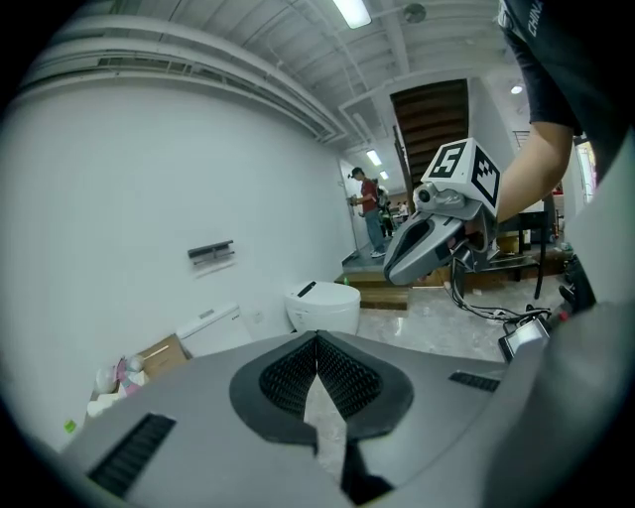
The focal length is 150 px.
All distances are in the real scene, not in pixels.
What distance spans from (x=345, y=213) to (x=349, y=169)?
4.860ft

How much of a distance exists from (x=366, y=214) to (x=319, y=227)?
1.042 metres

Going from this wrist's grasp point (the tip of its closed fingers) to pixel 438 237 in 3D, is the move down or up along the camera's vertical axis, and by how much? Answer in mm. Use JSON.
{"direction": "up", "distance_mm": 72}

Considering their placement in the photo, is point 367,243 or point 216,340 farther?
point 367,243

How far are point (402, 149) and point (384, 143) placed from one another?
0.501 meters

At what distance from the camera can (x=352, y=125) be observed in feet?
6.808

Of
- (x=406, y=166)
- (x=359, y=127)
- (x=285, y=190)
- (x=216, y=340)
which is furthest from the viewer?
(x=406, y=166)

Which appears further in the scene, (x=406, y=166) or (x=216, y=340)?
(x=406, y=166)

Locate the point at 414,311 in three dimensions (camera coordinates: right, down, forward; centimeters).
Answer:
(104.2, 60.0, 139.8)

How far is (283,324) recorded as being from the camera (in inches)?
54.41

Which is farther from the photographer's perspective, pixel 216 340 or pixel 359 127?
pixel 359 127

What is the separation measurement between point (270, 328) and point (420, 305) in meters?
1.604

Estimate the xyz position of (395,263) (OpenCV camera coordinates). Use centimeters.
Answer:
(8.7, 0.9, 15.7)

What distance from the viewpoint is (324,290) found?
4.400ft

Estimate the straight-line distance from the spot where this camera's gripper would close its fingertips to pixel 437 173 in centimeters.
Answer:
20.9

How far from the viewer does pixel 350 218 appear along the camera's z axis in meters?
3.113

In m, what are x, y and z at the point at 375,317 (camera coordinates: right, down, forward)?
(0.627, 0.678, 1.492)

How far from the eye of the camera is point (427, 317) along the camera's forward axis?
123.1 cm

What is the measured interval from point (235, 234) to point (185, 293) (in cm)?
56.3

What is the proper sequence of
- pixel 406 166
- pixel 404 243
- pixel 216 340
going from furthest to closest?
pixel 406 166 → pixel 216 340 → pixel 404 243

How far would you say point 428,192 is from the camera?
152mm

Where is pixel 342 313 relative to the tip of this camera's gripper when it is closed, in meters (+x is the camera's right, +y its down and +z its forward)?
(0.186, 0.389, 0.987)

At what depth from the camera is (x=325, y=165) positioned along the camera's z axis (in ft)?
8.116

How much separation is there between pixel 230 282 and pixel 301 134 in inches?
90.78

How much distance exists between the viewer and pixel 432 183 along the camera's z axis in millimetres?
146

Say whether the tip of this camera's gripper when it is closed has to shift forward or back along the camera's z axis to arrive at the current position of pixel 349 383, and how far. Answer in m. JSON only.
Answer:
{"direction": "back", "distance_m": 0.037}

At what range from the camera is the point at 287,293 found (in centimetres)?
137.4
